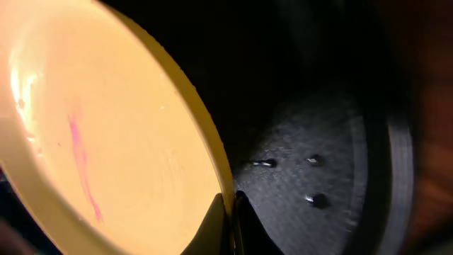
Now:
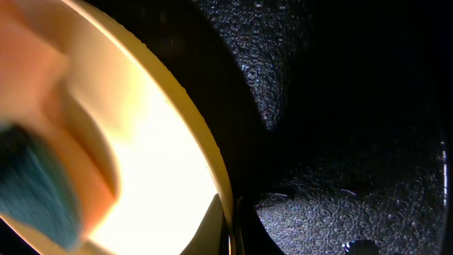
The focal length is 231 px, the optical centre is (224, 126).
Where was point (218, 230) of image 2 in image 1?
on the gripper
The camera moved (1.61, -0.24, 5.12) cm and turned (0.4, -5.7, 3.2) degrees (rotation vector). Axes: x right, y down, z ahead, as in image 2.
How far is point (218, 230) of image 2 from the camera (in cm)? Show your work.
In image 1: it moves with the camera, so can't triangulate
Depth: about 6.5 cm
